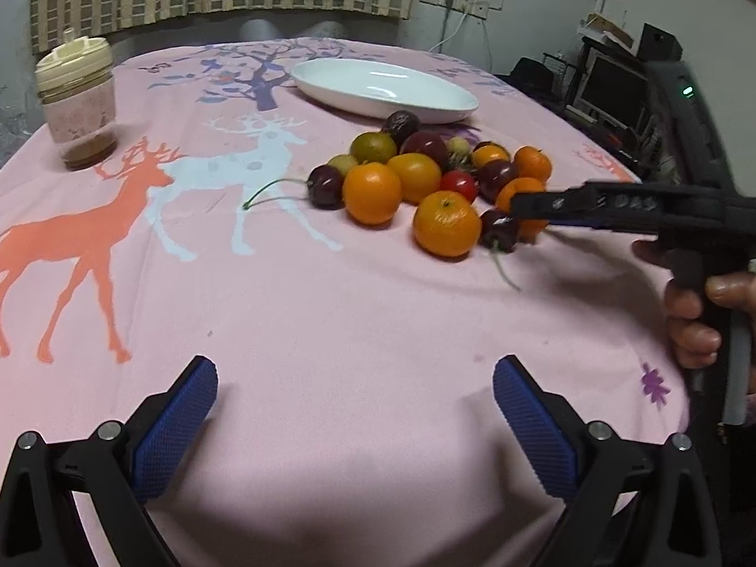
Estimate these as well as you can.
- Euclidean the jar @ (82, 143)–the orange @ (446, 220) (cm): 32.3
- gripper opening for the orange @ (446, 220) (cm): 4.2
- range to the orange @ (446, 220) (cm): 19.2
